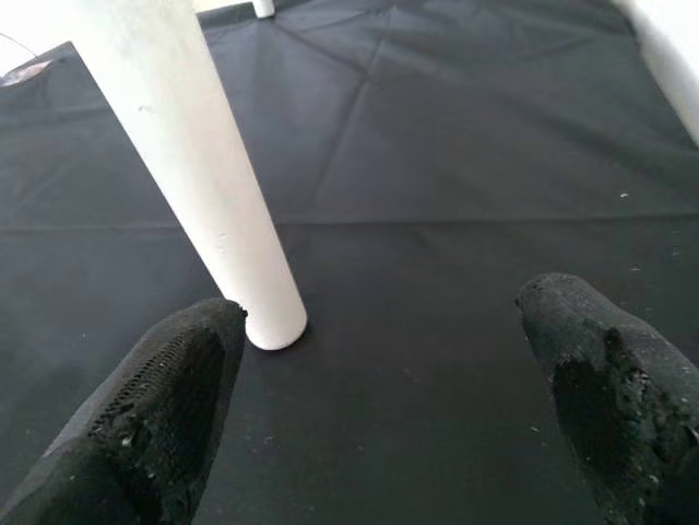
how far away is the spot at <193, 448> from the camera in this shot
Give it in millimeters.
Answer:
71 mm
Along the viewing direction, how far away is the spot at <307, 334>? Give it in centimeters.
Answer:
23.3 cm
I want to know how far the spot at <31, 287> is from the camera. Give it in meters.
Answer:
0.299 m
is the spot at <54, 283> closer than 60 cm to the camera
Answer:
yep
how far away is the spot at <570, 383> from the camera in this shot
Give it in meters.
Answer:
0.079 m
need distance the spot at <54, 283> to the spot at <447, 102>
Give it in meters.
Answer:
0.333 m
